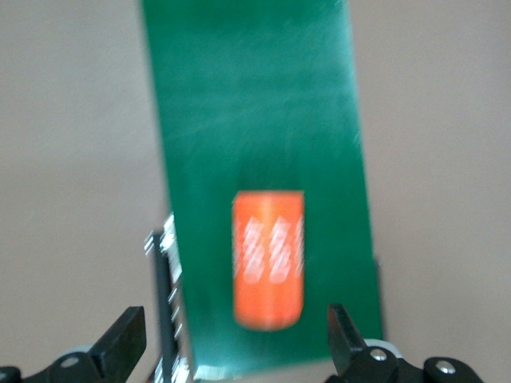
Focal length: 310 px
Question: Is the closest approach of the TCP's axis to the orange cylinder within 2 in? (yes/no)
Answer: yes

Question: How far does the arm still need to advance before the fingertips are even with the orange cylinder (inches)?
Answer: approx. 1.3 in

